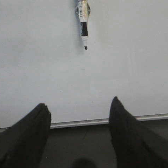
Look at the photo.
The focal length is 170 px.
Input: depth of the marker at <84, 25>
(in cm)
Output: around 33.6cm
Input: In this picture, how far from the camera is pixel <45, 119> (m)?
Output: around 0.110m
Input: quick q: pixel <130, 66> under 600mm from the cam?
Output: yes
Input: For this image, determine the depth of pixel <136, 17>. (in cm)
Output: around 35.9cm
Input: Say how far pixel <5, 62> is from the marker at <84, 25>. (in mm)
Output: around 198mm
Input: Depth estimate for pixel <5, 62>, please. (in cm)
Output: around 38.9cm
